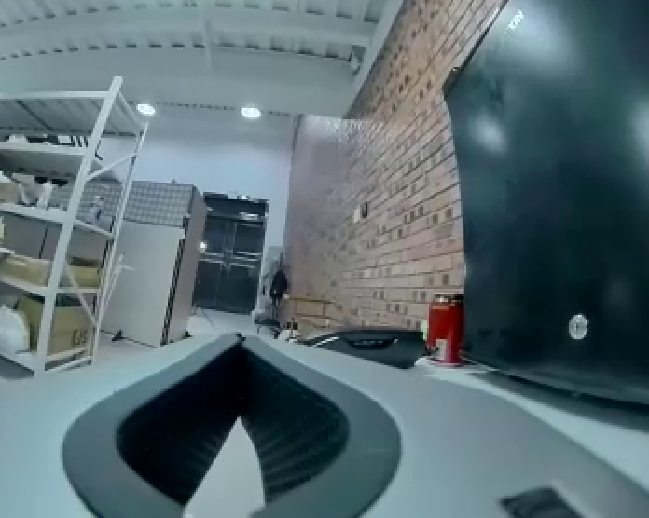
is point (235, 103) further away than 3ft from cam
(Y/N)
Y.

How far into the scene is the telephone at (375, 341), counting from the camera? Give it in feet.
Approx. 1.4ft.

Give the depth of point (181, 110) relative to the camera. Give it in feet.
Approx. 15.3ft.

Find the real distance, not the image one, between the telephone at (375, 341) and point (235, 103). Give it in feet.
Approx. 8.7ft.

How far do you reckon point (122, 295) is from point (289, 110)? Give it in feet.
Approx. 8.5ft.

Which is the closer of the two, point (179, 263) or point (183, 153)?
Point (179, 263).

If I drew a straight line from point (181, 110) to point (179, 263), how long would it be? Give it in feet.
Approx. 12.9ft.

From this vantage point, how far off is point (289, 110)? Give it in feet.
Approx. 8.0ft.

